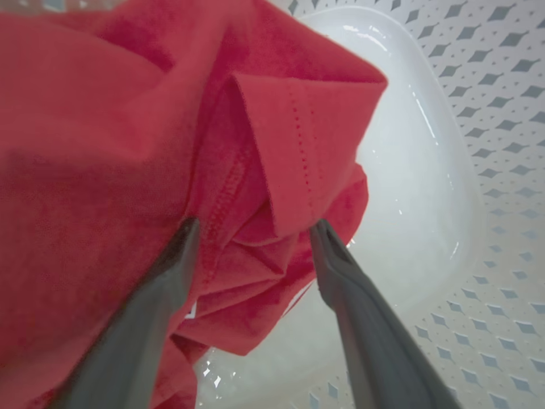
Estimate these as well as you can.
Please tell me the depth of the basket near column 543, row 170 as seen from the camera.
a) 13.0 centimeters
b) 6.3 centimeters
a
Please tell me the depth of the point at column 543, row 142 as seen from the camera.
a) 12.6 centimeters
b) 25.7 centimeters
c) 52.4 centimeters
a
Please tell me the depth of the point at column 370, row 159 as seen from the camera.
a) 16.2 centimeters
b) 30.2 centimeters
a
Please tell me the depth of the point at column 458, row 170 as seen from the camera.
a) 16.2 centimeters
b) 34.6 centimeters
a
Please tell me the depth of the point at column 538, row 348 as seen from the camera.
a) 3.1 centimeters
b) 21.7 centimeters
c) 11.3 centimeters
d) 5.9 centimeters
c
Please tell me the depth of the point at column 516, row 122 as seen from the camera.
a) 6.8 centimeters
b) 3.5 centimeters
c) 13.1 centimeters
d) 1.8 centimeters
c
